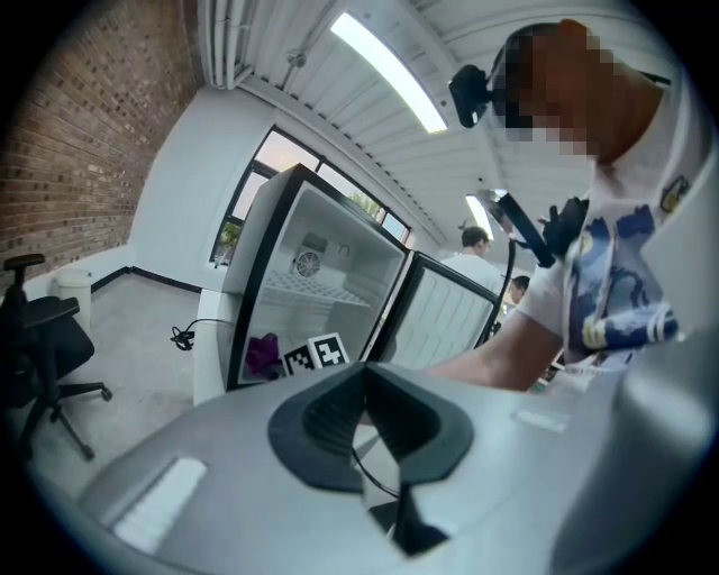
Q1. Depth reading at the point at (264, 248) in metres?
A1. around 0.227 m

Q2. What's the z-distance of the point at (280, 318) from the camera in metres?
A2. around 0.498 m

Q3. am i right that the point at (244, 157) is further from camera than the point at (398, 316)
True or false?
A3. true

Q4. which one closer to camera, the point at (409, 230) or the point at (340, 210)?
A4. the point at (340, 210)

Q5. Measure the straight-line distance from the point at (244, 157) to the point at (340, 210). In metres, please.
A5. around 2.232 m

Q6. Tell me the distance from the viewpoint to the point at (221, 197). In metres, please.
A6. around 1.525 m

Q7. what's the real distance the point at (409, 230) to the point at (398, 316)
In metres, please.
A7. around 3.616 m

Q8. How far is the point at (264, 248) away from the point at (280, 318) in metres?
A8. around 0.336 m

